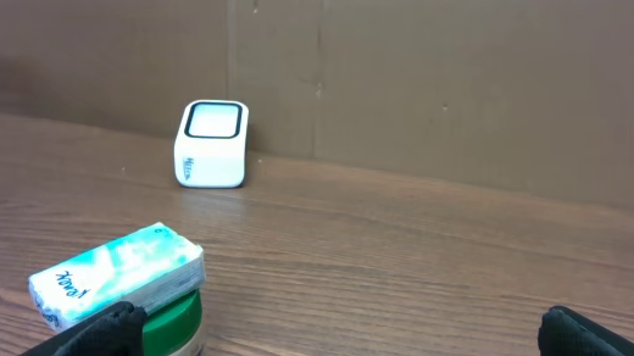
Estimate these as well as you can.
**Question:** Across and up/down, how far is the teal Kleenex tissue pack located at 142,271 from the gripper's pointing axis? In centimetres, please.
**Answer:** Move 11.5 centimetres left and 6.3 centimetres down.

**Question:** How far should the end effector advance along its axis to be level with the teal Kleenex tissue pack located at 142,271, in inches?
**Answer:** 4.0 inches more.

